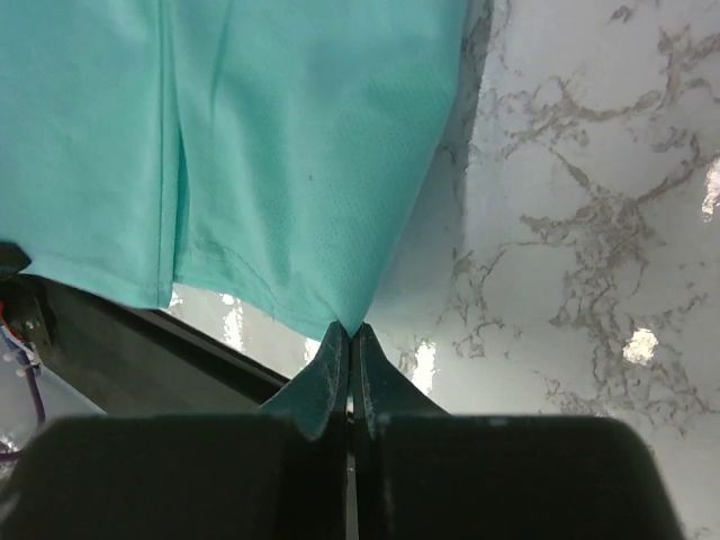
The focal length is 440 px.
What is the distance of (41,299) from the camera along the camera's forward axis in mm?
366

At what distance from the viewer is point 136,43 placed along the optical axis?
0.598 feet

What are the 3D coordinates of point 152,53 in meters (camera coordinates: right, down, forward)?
(-0.085, -0.090, 0.180)

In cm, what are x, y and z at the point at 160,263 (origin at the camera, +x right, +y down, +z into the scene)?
(-9.5, -0.4, 21.0)

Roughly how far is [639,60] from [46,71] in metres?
0.231

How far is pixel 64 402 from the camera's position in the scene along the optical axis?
1.427 feet

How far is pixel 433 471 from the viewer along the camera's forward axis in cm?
3.2

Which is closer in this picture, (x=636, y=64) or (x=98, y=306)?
(x=636, y=64)

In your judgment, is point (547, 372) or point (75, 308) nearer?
point (547, 372)

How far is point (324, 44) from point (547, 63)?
68 mm

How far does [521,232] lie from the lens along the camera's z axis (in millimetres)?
135

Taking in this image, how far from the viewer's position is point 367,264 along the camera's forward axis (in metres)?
0.142

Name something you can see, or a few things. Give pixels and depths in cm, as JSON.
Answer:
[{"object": "teal t-shirt", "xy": [294, 147], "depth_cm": 14.9}]

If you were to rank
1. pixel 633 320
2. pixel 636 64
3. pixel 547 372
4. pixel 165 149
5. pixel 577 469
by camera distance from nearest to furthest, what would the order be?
pixel 577 469 → pixel 636 64 → pixel 633 320 → pixel 547 372 → pixel 165 149

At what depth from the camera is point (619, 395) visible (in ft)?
0.448

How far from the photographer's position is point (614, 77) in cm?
10.8

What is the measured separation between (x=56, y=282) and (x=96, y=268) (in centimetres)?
16.8

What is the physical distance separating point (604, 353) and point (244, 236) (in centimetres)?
13.7
